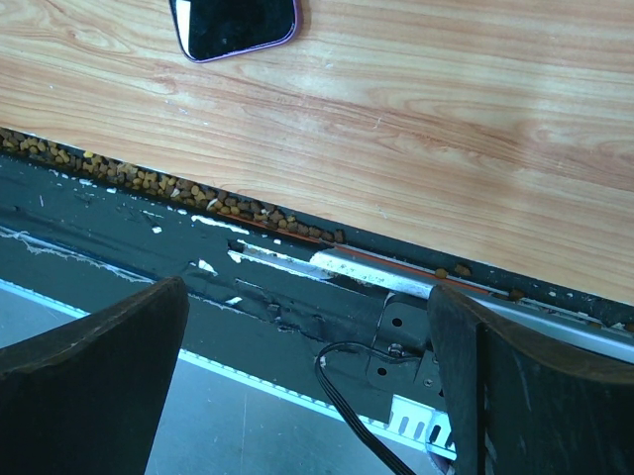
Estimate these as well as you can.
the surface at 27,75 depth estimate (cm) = 28.7
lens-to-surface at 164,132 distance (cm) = 26.9
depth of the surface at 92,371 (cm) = 9.0
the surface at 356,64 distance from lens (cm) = 21.7
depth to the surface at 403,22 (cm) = 20.3
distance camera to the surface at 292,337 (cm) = 29.8
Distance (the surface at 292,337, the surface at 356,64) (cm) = 18.2
